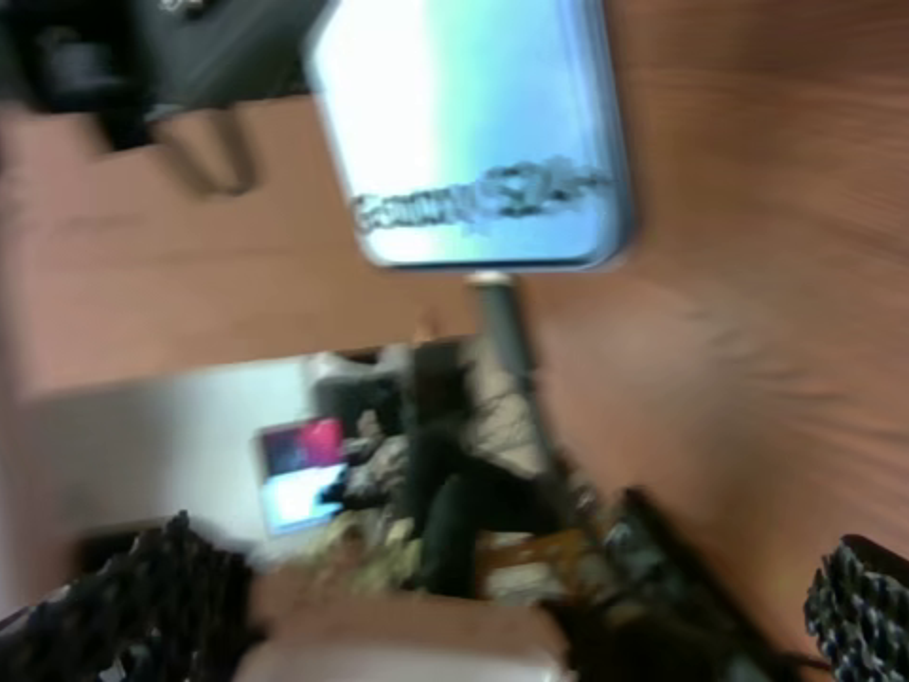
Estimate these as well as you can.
The TCP must translate sideways to align with the phone near (466, 86), by 1 cm left.
In gripper coordinates, the vertical delta from the gripper's pointing axis to the phone near (466, 86) is 7 cm up.
